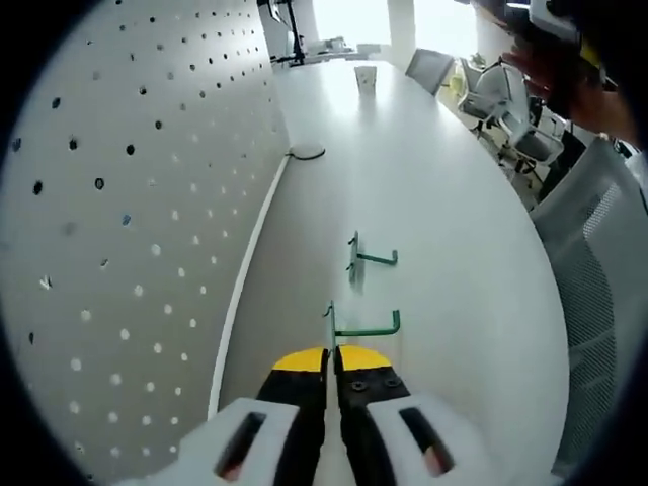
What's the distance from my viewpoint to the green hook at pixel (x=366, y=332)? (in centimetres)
Somewhere near 15.3cm.
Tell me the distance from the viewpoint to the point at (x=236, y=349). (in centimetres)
15.5cm from the camera.
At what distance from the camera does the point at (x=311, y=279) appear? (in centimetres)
About 18.7cm.
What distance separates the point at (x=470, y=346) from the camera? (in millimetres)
It's roughly 132mm from the lens.
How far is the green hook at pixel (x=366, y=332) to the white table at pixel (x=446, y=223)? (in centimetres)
Somewhere around 14.3cm.
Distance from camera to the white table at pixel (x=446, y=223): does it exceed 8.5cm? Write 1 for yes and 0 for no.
1
